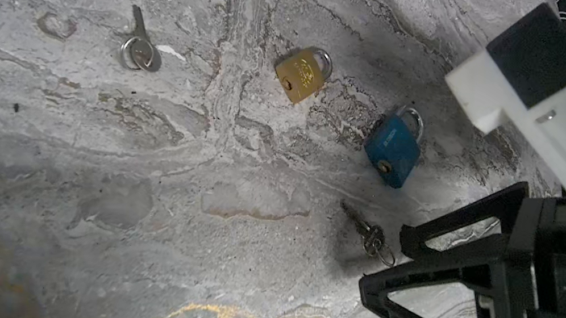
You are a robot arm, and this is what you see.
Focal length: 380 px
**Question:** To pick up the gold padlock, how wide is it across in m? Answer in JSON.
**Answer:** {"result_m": 0.024}

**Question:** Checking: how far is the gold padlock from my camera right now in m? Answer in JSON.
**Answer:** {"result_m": 0.230}

